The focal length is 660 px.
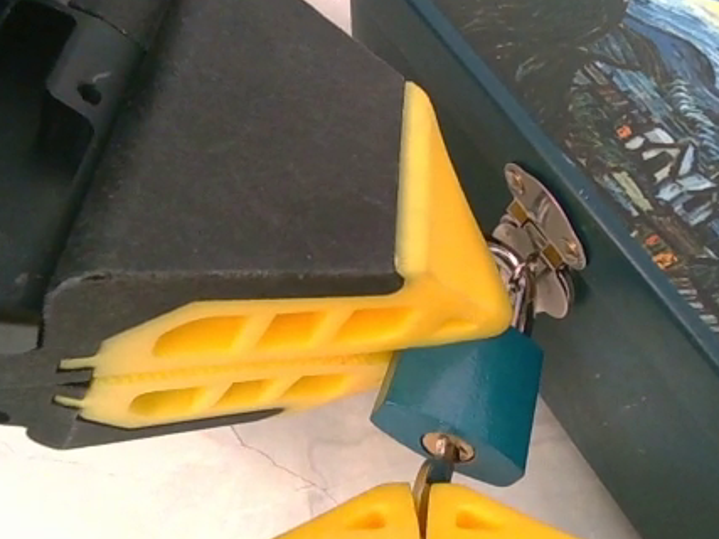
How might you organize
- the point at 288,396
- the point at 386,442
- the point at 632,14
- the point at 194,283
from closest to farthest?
the point at 194,283 < the point at 288,396 < the point at 632,14 < the point at 386,442

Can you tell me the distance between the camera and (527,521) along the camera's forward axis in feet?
0.253

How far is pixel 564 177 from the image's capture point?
0.111m

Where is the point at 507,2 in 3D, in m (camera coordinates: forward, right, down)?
(0.128, 0.029, -0.053)

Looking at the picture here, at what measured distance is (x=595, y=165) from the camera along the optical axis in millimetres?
111

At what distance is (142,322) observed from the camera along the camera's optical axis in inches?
2.69

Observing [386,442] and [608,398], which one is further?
[386,442]

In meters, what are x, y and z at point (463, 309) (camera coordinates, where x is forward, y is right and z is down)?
(0.090, 0.014, 0.005)

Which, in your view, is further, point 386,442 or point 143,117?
point 386,442

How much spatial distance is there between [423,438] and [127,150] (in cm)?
6.0

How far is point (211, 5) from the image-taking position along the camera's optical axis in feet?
0.275

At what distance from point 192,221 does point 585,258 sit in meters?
0.071

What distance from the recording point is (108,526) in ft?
0.546

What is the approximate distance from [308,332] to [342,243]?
13mm

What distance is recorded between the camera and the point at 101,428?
0.307 feet

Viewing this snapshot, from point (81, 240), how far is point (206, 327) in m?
0.018

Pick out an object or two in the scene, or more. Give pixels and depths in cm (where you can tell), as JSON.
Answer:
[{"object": "latch", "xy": [537, 229], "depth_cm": 12.0}, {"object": "key", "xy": [426, 479]}, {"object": "padlock", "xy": [463, 393], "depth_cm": 9.8}]

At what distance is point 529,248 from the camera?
0.124 metres
